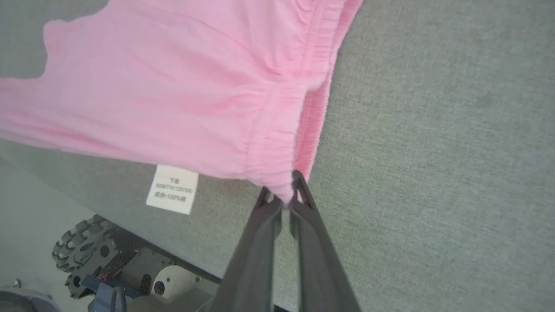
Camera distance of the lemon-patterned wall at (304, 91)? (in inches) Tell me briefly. I can't see the lemon-patterned wall here.
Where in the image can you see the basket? I can't spot any basket.
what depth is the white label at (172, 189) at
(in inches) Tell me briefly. The camera is 7.2 inches from the white label at (172, 189).
